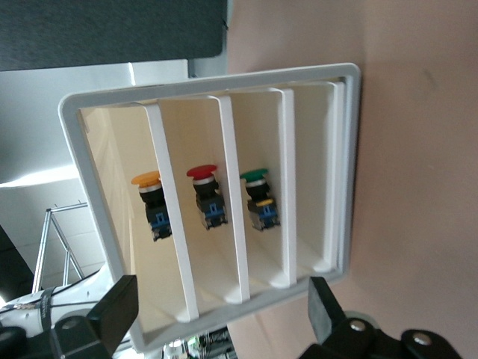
### If the orange-capped button located at 149,200 gets towed away from the middle of the image, which side goes first, right or left?
Left

### Which half of the photo would a careless crop have to discard to lose the orange-capped button located at 149,200, left or right?
Left

